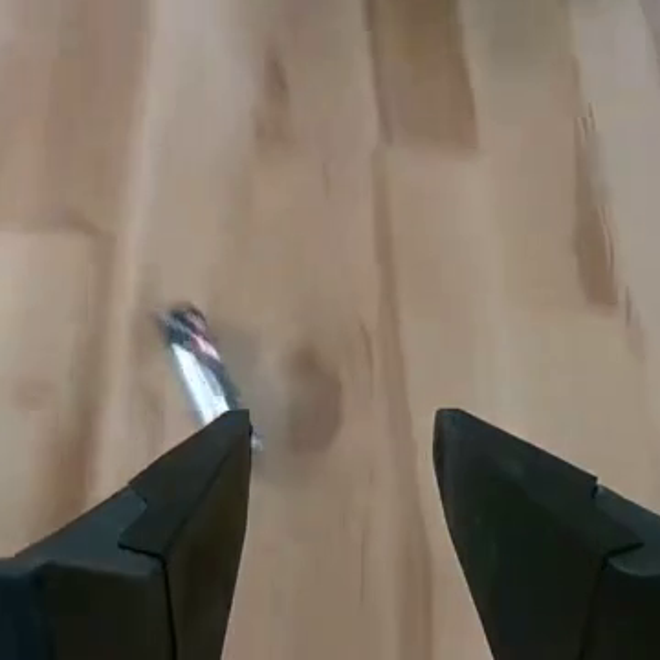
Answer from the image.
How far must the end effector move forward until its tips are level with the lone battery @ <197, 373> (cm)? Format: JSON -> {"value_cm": 7.2}
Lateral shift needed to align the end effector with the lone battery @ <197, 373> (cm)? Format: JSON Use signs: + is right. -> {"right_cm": -4.1}
